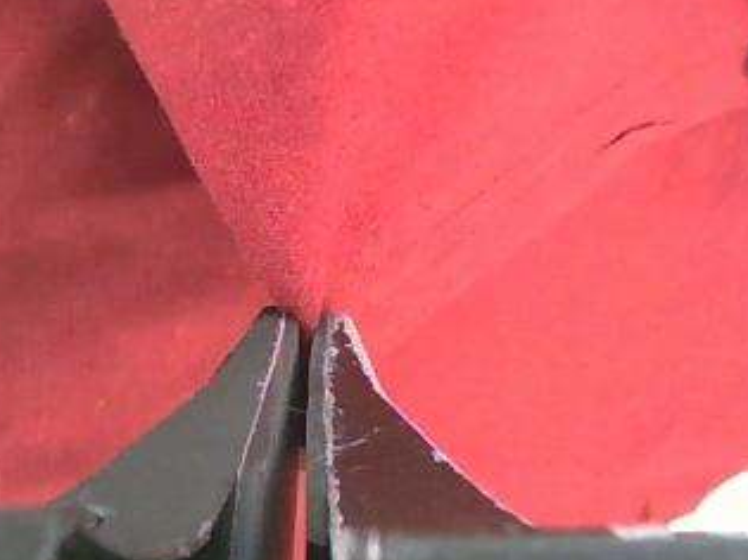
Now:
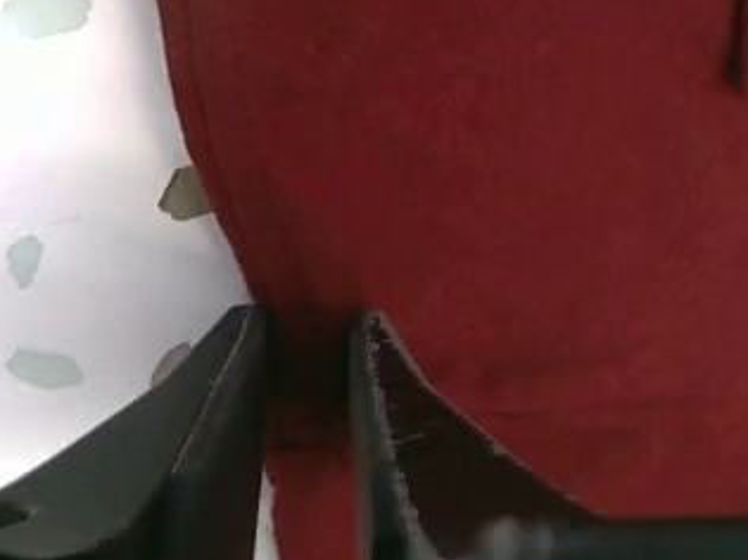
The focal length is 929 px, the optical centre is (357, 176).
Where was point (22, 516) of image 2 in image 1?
on the gripper
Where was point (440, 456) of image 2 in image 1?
on the gripper
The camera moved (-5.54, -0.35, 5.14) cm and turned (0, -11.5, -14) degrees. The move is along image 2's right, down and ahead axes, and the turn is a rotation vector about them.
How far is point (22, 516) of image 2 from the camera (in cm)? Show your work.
Match in image 1: it moves with the camera, so can't triangulate
Estimated depth ≈ 7.0 cm
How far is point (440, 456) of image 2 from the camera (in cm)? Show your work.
Match in image 1: it moves with the camera, so can't triangulate
Estimated depth ≈ 8.7 cm
